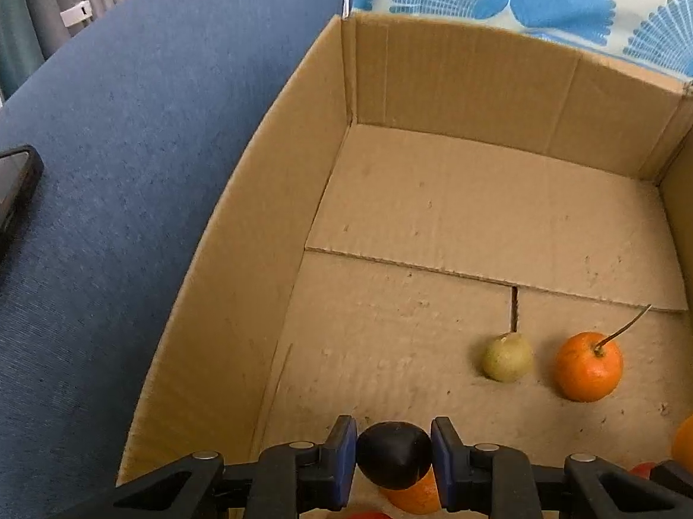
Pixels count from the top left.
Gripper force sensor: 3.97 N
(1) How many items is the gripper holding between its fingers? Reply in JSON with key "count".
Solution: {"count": 1}
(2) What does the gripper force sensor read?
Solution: The gripper force sensor reads 3.97 N.
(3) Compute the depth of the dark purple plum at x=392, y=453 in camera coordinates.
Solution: I'd say 13 cm.
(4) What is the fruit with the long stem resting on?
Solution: It is resting on the bottom of an open cardboard box.
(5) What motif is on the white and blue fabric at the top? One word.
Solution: Shells
